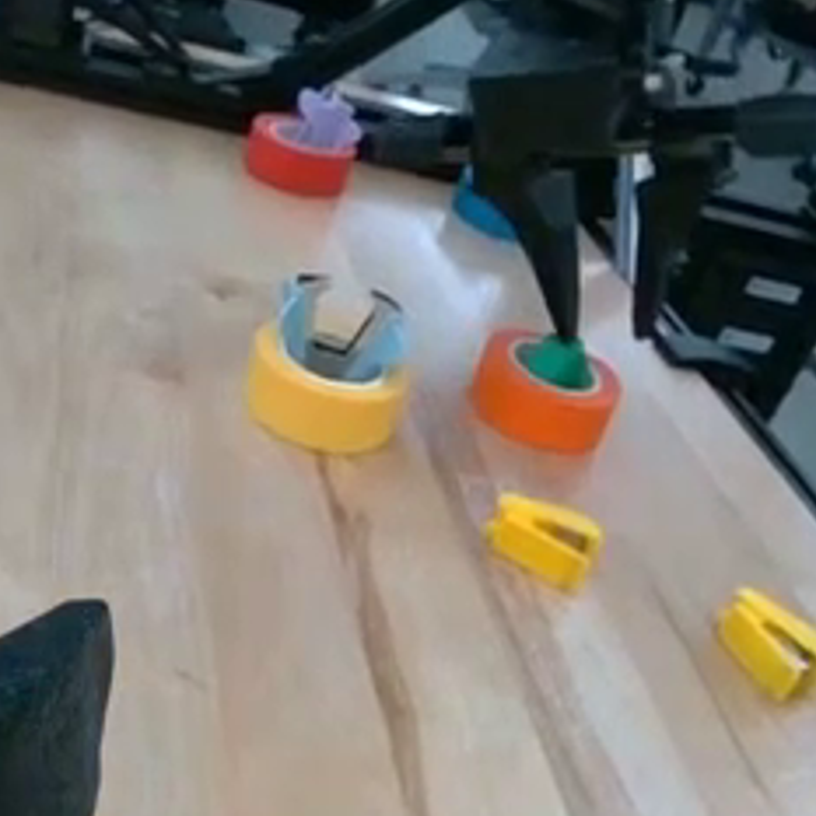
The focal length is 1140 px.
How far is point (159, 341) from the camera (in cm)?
45.9
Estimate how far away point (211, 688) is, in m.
0.310
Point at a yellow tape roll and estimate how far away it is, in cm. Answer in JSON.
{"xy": [334, 415], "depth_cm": 41.9}
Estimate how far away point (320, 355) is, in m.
0.429
